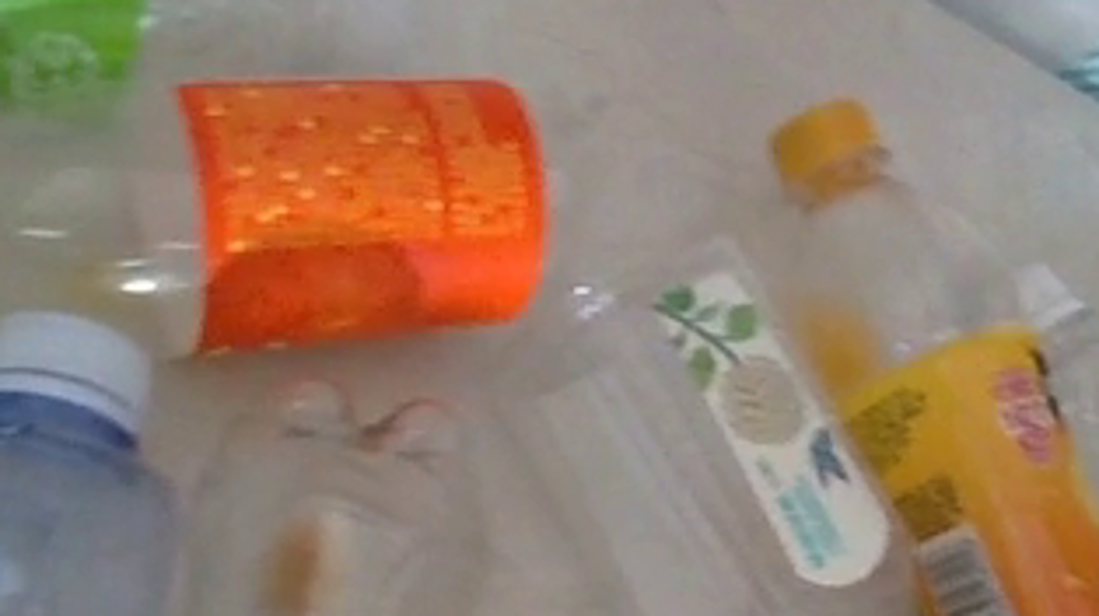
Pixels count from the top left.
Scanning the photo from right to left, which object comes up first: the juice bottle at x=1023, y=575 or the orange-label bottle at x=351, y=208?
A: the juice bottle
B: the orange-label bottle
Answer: A
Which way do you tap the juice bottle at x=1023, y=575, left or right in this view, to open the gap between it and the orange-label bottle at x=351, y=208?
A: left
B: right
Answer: B
